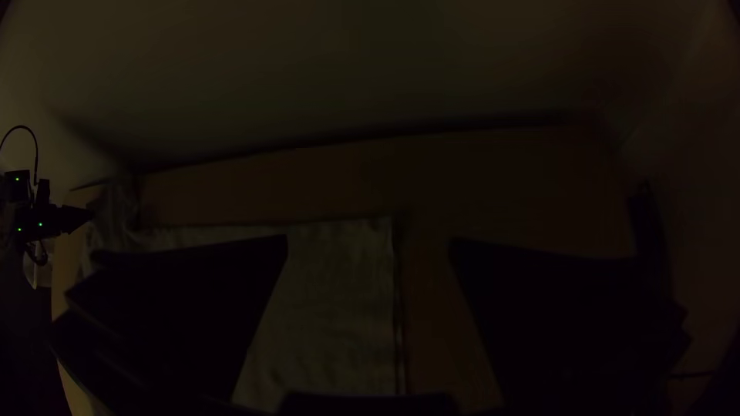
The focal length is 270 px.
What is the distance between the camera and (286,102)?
0.266 meters

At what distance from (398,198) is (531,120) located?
0.215 meters

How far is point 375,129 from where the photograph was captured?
31.6 centimetres

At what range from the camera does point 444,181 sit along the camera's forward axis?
0.258m

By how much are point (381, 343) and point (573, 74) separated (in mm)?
364

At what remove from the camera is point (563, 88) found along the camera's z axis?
0.259 metres

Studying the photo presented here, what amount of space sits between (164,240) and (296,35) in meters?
0.296

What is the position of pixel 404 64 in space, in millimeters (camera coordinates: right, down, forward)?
(34, -105, 233)

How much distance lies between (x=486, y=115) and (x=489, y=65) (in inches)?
3.23

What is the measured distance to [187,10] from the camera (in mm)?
146

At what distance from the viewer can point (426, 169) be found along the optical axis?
10.50 inches

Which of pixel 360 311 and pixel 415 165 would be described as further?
pixel 415 165

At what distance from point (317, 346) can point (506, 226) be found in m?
0.208

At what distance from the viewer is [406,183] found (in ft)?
0.860

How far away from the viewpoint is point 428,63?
0.763ft

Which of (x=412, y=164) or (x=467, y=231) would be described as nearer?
(x=467, y=231)

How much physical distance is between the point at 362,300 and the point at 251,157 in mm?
210

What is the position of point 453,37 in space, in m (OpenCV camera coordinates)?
(0.076, -0.124, 0.205)

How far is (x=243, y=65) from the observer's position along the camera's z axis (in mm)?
214

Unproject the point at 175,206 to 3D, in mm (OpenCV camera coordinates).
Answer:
(-258, 41, 284)

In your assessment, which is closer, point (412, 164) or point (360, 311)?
point (360, 311)
